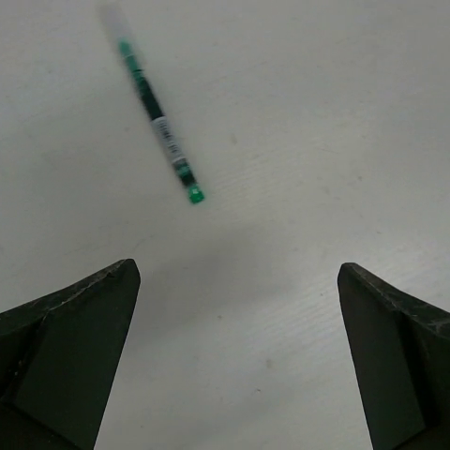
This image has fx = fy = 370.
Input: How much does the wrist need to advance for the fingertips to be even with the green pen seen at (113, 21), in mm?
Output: Roughly 175 millimetres ahead of the tips.
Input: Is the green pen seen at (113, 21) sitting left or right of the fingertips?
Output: From what I can see, left.
